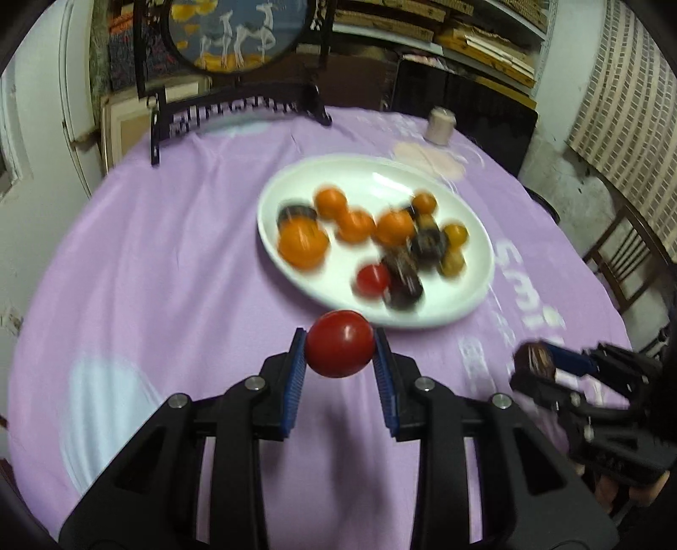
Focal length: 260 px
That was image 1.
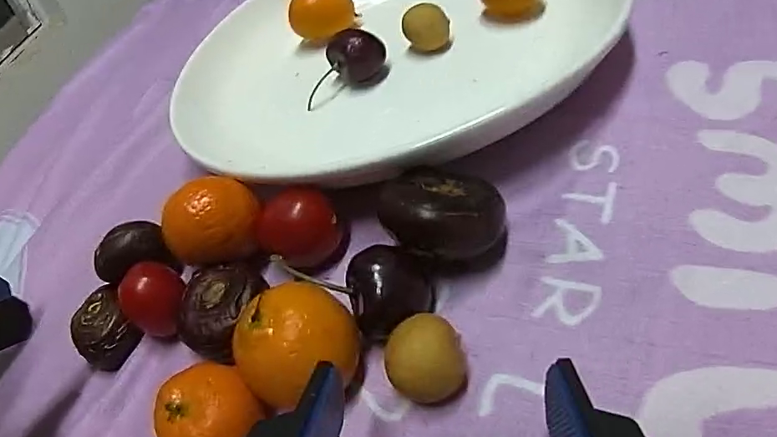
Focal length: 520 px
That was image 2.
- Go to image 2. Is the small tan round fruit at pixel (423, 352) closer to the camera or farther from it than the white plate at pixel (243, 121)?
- closer
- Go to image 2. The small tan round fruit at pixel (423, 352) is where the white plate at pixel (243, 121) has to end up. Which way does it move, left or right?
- right
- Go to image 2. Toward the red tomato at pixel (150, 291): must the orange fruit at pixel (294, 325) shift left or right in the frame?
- left
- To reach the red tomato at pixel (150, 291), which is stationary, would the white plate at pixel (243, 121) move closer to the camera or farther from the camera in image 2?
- closer
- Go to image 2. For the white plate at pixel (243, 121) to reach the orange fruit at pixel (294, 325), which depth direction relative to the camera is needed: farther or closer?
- closer
